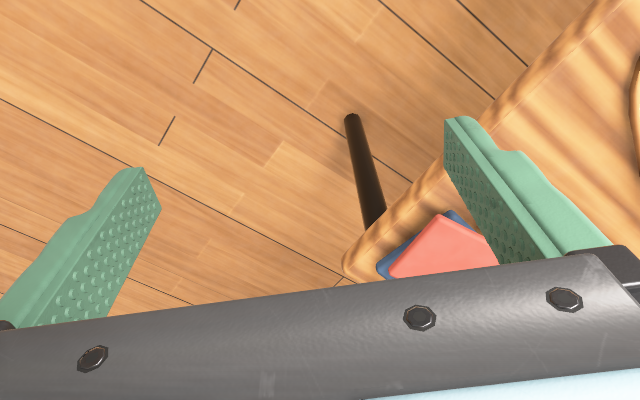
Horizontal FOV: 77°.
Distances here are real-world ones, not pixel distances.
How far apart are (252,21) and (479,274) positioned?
123.1cm

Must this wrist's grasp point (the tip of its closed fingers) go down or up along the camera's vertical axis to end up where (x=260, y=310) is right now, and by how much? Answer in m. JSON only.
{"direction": "down", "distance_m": 0.031}

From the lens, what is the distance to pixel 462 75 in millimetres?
1262

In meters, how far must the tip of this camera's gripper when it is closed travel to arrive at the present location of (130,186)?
0.06

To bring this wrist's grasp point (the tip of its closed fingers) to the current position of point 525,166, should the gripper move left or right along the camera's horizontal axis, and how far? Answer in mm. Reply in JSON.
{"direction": "right", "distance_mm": 65}

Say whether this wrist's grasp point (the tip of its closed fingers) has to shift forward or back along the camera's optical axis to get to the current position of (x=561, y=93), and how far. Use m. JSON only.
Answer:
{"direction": "forward", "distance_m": 0.370}

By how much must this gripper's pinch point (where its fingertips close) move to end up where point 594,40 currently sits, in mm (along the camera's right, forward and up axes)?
(342, 334, 180)

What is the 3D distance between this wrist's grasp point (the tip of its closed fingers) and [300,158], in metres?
1.26

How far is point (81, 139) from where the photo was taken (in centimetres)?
134.3

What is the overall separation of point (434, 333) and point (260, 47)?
1249mm

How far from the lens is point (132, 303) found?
5.861 ft

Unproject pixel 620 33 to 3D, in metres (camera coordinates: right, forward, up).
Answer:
(0.361, 0.483, 0.200)

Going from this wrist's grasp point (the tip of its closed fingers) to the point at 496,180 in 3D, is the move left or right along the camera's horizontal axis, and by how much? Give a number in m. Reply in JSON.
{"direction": "right", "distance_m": 0.056}

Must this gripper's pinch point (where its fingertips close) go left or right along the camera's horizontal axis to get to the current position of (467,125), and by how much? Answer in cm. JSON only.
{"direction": "right", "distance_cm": 5.9}

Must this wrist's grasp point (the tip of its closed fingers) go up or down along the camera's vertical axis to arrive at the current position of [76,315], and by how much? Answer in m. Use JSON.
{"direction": "down", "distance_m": 0.043}

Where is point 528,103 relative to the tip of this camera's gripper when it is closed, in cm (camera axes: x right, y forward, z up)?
(28.4, 37.7, 11.4)

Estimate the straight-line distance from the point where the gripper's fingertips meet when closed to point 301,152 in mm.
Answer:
1253

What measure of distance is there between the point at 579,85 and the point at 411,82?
0.79 meters

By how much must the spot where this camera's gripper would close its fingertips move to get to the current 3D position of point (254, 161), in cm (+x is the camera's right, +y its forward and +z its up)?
(-22.0, 125.7, 12.2)

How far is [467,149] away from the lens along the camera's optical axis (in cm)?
12.3
